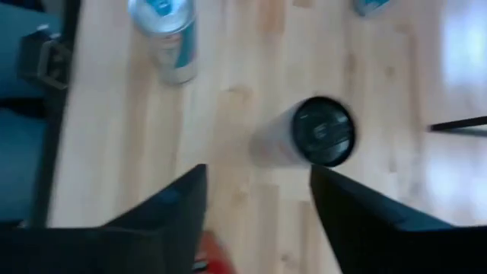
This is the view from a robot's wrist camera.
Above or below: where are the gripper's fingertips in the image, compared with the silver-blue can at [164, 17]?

below

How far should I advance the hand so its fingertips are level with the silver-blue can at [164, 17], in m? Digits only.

0.122

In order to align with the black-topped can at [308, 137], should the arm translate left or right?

right

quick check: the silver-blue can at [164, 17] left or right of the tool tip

left

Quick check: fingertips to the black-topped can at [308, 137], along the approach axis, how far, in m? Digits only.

0.074

